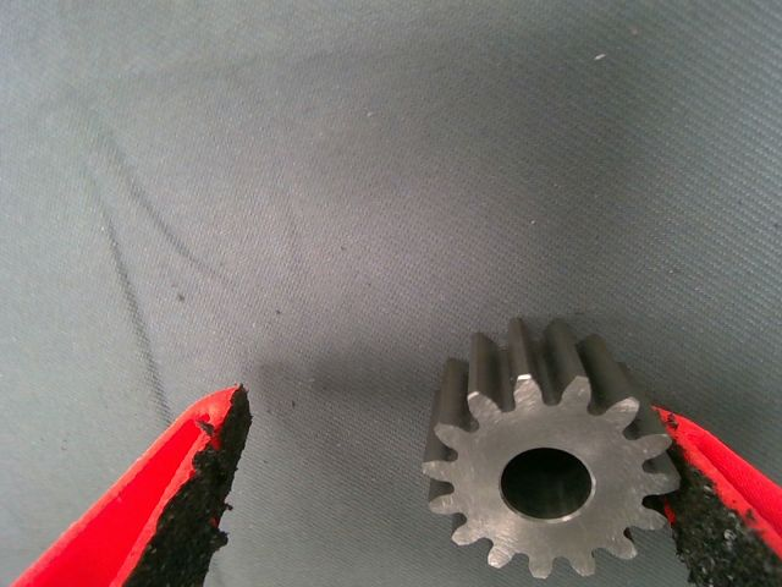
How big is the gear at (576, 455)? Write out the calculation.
Physical size ≈ 4.1 cm
Edge pixels: (431, 420), (677, 480)
Apparent size = √((677 − 431)² + (480 − 420)²) = 253 px
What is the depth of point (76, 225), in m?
0.108
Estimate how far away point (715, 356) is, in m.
0.095
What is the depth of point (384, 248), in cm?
9.7
